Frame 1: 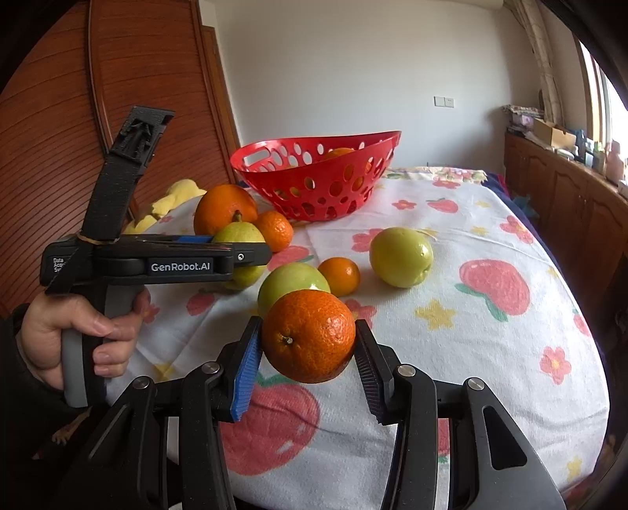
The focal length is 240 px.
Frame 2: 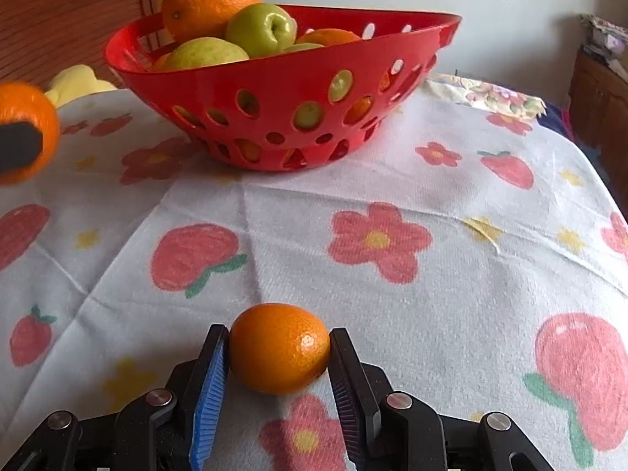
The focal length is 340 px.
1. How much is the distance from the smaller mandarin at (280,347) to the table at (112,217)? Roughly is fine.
approximately 0.16 meters
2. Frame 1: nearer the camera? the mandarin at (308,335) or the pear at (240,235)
the mandarin
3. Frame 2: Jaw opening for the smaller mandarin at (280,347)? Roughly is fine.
approximately 0.03 meters
